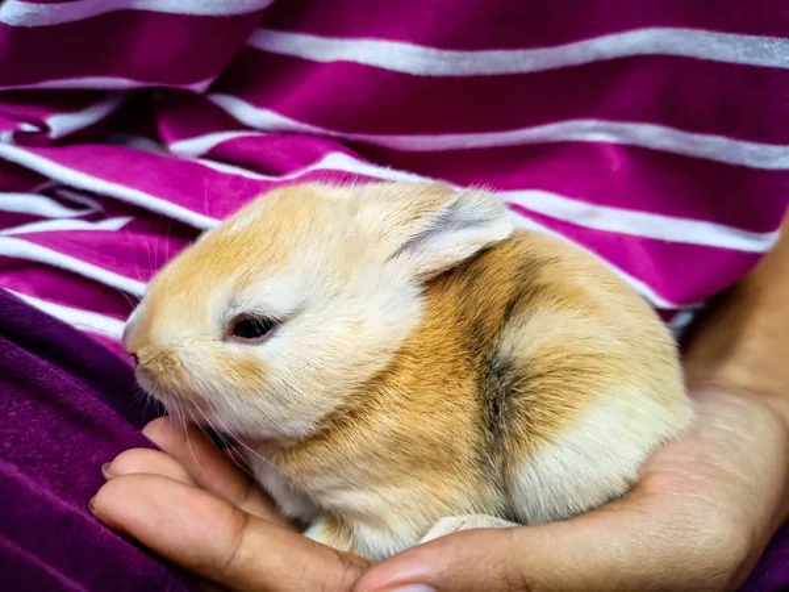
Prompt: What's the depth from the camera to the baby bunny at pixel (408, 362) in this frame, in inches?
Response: 9 inches.

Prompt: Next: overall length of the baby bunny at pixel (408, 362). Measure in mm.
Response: 110 millimetres.

